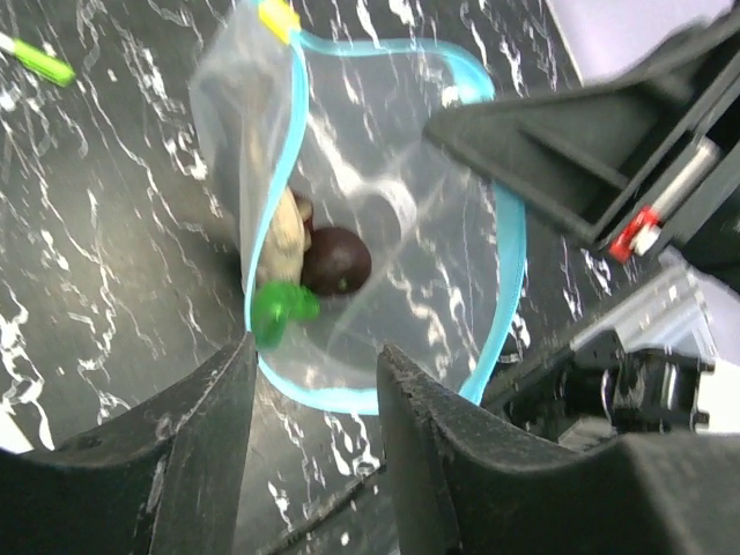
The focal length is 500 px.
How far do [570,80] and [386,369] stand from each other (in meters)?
0.674

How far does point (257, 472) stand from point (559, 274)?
417mm

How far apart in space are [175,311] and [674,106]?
0.350 metres

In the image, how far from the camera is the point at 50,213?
0.359 meters

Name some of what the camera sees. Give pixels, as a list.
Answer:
- grey-brown fish [276, 244]
- dark ball [337, 260]
- green pepper [279, 312]

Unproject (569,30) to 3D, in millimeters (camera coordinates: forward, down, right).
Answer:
(690, -328, 263)

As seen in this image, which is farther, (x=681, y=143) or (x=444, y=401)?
(x=681, y=143)

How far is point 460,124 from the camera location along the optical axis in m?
0.208

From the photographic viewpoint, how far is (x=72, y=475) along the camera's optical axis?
42mm

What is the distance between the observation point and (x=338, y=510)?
44.4 centimetres

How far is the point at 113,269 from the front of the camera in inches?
14.81

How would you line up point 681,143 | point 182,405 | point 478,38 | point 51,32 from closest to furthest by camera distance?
point 182,405 < point 681,143 < point 51,32 < point 478,38

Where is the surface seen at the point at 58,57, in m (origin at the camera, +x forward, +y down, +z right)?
(0.375, -0.177, -0.249)

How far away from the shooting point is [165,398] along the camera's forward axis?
9.1 centimetres

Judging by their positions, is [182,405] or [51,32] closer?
[182,405]

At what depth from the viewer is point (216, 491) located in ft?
0.288

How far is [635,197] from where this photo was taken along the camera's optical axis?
196 millimetres

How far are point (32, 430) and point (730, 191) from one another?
0.422m
